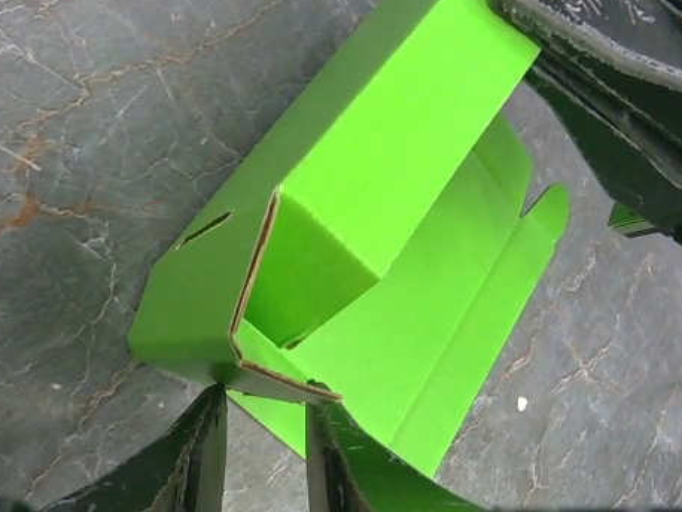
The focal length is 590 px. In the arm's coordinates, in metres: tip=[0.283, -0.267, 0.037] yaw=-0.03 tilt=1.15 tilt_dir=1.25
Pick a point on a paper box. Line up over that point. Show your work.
Paper box: at (368, 259)
Spot straight below the gripper: (213, 406)
Offset right in the picture ≈ -0.016 m, after correcting for the viewing angle (in raw pixels, the point is right of the landing spot)
Offset up in the picture ≈ 0.020 m
Picture right, in the arm's axes = (cos(yaw), sin(yaw)) = (cos(-0.03), sin(-0.03)) = (1.000, -0.030)
Picture up, in the arm's axes = (-sin(yaw), cos(yaw)) = (0.030, 1.000)
Move = offset right · picture right + offset up · picture up = -0.016 · (1.000, -0.030) + 0.020 · (0.030, 1.000) = (-0.015, 0.020) m
Target = tip + move = (0.283, -0.267) + (-0.015, 0.020) = (0.268, -0.247) m
Length of the move = √((-0.015)² + 0.020²) = 0.025 m
Lined up before moving (within 0.02 m)? 0.025 ≥ 0.02, so no
